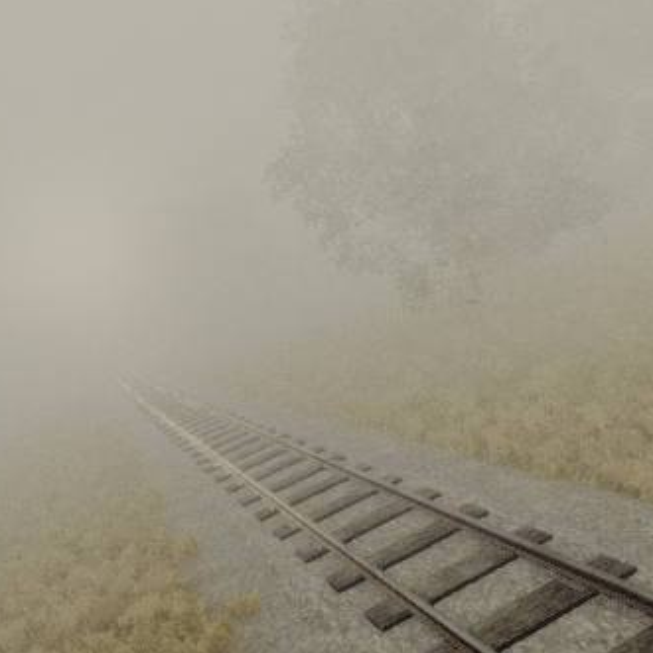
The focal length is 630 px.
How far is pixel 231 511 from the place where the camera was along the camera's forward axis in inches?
519

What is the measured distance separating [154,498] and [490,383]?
926cm

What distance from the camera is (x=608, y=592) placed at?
7018mm

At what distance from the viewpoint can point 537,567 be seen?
7.97 metres

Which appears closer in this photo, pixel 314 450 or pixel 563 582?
pixel 563 582

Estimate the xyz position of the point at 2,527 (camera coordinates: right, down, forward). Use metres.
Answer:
(-10.05, 6.25, 18.38)

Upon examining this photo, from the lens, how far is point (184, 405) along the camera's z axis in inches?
1167

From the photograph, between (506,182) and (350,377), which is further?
(506,182)

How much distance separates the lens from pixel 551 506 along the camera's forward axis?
9.65 meters

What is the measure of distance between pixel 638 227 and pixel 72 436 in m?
33.8

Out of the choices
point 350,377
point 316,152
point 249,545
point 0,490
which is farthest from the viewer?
point 316,152

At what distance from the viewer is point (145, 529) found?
13.4 meters

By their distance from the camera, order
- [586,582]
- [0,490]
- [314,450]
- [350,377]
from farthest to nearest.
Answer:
[0,490] > [350,377] > [314,450] > [586,582]

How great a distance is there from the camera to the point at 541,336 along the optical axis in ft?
67.3

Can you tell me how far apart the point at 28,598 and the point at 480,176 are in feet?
75.1

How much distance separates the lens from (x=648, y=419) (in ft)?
40.7

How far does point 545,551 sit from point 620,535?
122 cm

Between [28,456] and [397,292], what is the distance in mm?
29230

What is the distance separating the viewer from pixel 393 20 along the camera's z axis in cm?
2847

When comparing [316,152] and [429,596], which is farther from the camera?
[316,152]
